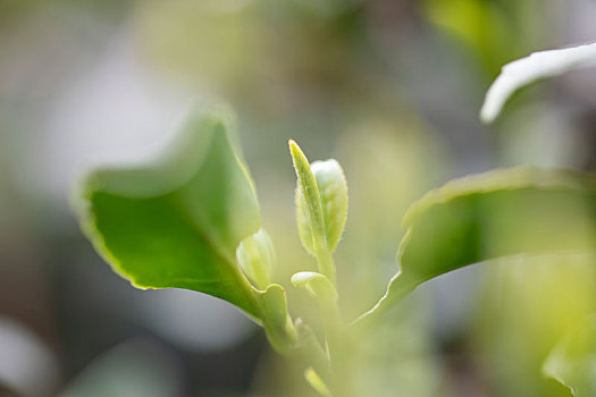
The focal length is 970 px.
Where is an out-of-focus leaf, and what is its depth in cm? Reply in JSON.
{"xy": [492, 224], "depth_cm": 12.1}
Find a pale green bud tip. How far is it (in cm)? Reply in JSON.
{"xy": [332, 199], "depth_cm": 12.1}
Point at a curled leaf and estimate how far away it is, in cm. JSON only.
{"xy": [178, 213], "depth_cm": 11.8}
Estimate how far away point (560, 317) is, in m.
0.161
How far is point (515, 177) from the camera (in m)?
0.114
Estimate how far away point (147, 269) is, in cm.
12.0
